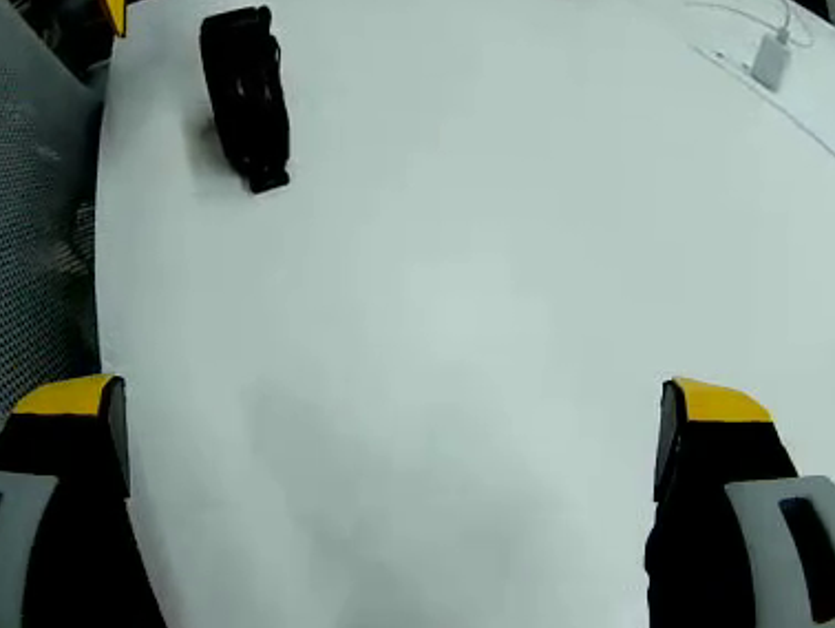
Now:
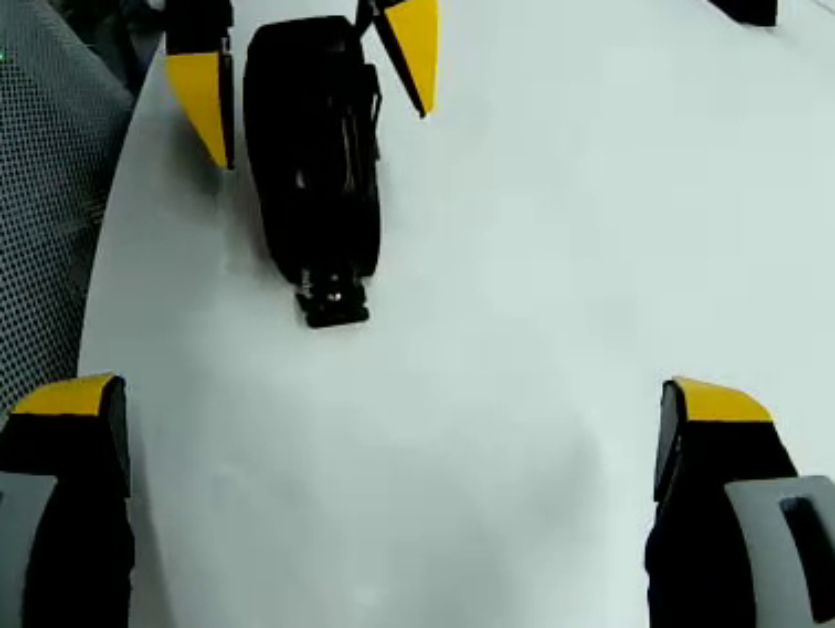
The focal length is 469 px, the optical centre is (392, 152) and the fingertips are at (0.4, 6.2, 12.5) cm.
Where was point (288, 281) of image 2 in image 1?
[236, 171]
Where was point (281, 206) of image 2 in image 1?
[227, 112]
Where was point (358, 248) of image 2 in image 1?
[279, 148]
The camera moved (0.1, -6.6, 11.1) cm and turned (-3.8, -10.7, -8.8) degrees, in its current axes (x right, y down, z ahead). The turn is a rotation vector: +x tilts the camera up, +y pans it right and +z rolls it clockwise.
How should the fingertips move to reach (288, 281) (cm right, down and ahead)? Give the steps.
Match in image 1: (236, 171)
Lens distortion: small
With the camera's turn undone = (236, 171) rotated by (3.8, 10.7, 8.8) degrees = (330, 123)
Shift in y = 123 − 281 = -158 px
Pixels from centre = 123 − 152 = -29 px
Depth = (focal length × move down − pixels from centre × move ahead) / shift = (469 × (-6.6) − (-29) × 11.1) / (-158) = (-3095.4 − (-321.9)) / (-158) = -2773.5 / (-158) = 17.6 cm
Right of the camera ≈ -4.1 cm
Down from the camera ≈ 5.1 cm
Offset = (right, down, depth) − fingertips = (-4.1, 5.1, 17.6) − (0.4, 6.2, 12.5) = (-4.5, -1.1, 5.1) cm
Would the fingertips close on that exact spot? no
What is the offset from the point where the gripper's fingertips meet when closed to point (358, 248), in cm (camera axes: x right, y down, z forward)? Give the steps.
Match in image 1: (279, 148)
Lens distortion: small
With the camera's turn undone = (279, 148) rotated by (3.8, 10.7, 8.8) degrees = (372, 107)
Shift in y = 107 − 248 = -141 px
Pixels from centre = 107 − 152 = -45 px
Depth = (focal length × move down − pixels from centre × move ahead) / shift = (469 × (-6.6) − (-45) × 11.1) / (-141) = (-3095.4 − (-499.5)) / (-141) = -2595.9 / (-141) = 18.4 cm
Right of the camera = (x − centre x) × depth / focal length = (358 − 392) × 18.4 / 469 = -1.3 cm
Down from the camera = (y − centre y) × depth / focal length = (248 − 152) × 18.4 / 469 = 3.8 cm
Offset = (right, down, depth) − fingertips = (-1.3, 3.8, 18.4) − (0.4, 6.2, 12.5) = (-1.7, -2.4, 5.9) cm
Would the fingertips close on that exact spot? no
